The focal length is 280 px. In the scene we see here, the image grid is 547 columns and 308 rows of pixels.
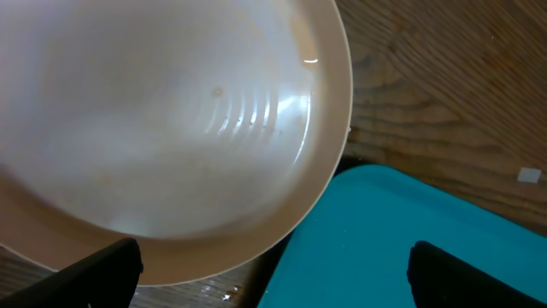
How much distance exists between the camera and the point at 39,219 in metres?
0.141

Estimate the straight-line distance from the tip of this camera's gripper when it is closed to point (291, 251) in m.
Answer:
0.103

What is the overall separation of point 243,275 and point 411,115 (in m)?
0.165

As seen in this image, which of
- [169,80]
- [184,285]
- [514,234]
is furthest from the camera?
[514,234]

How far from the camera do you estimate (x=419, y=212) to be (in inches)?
8.57

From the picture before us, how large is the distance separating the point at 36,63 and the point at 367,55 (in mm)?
184

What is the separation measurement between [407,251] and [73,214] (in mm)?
232

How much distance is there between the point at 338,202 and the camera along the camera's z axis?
195 mm

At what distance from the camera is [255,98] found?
0.164 m

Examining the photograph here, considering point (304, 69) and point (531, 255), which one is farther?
point (531, 255)

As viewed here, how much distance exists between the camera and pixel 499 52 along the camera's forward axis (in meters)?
0.212

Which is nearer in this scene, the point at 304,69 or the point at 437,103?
the point at 304,69

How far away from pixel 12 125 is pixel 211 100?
0.096 metres

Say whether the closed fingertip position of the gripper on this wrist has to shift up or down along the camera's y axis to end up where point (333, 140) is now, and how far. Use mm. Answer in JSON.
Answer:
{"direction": "up", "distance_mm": 42}

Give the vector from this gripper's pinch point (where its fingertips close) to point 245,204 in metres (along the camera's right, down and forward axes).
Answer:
(-0.017, -0.003, 0.077)

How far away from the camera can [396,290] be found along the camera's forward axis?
228mm

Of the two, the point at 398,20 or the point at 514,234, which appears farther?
the point at 514,234

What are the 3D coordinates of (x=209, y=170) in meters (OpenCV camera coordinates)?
(-0.039, 0.009, 0.165)

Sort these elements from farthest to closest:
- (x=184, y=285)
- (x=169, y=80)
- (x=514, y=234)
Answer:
(x=514, y=234), (x=184, y=285), (x=169, y=80)

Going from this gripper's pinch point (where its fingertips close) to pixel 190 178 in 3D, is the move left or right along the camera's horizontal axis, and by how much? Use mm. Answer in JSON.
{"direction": "left", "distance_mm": 49}

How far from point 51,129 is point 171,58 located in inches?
2.76

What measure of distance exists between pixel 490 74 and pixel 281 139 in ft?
0.579

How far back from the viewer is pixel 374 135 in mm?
196

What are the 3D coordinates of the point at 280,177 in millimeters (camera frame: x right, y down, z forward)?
(3, 14, 174)

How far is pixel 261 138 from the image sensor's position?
0.169 metres

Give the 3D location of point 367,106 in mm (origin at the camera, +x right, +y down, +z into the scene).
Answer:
(63, -33, 190)

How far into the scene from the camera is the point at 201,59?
0.501 ft
